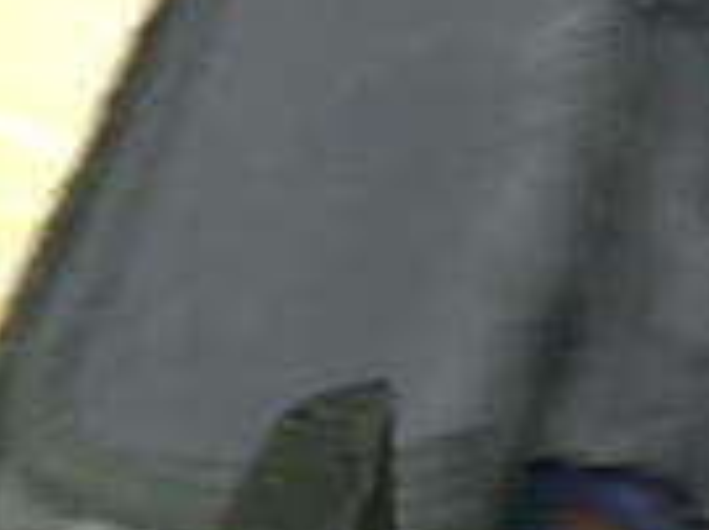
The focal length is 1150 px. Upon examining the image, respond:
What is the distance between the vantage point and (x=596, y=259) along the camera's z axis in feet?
0.601

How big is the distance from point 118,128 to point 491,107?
72 millimetres

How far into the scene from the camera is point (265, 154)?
0.213 meters

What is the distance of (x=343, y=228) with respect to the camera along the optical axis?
0.654 ft

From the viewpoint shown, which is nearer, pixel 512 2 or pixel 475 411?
pixel 475 411

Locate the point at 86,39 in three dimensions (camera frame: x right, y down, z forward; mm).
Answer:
(-53, -45, 248)

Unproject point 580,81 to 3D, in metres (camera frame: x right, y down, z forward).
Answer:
(0.040, -0.032, 0.200)

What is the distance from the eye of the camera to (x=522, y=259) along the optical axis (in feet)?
0.599

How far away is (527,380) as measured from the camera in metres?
0.171

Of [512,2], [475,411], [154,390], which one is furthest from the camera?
[512,2]

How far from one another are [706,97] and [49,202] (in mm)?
122

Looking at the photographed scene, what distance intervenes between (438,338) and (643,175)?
0.046 m

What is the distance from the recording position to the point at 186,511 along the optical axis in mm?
176

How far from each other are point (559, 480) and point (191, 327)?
2.68 inches

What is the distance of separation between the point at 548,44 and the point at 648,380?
0.067 metres

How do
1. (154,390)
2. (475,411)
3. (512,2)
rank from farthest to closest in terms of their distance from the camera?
(512,2)
(154,390)
(475,411)

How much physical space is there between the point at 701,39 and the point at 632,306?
2.25 inches

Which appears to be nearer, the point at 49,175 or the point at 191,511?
the point at 191,511

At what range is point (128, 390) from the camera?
0.631 feet

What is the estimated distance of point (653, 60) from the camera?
0.203 meters

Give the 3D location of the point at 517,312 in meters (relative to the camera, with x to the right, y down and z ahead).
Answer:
(0.026, 0.007, 0.178)

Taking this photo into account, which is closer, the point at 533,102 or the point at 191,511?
the point at 191,511

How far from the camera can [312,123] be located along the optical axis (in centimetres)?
21.4
